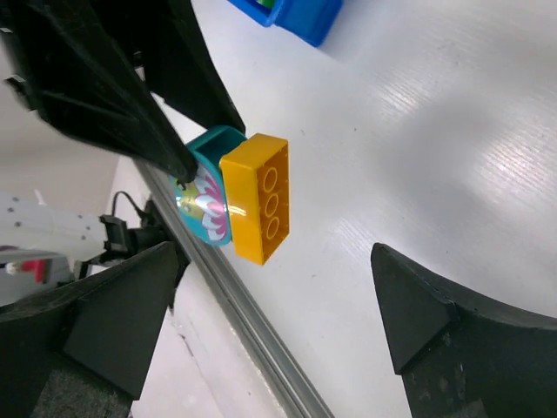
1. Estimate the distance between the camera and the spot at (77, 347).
The depth is 8.0 cm.
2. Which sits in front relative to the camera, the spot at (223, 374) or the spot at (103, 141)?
Pretty sure it's the spot at (103, 141).
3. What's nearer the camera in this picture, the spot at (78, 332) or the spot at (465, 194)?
The spot at (78, 332) is nearer the lens.
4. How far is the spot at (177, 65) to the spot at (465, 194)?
Roughly 25.0 cm.
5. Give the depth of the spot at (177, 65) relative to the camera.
Approximately 18.1 cm.
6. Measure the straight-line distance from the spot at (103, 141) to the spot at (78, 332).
About 12.2 cm apart.
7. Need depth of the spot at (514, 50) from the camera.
Maybe 26.9 cm.
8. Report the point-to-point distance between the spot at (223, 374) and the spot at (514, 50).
55.6 cm
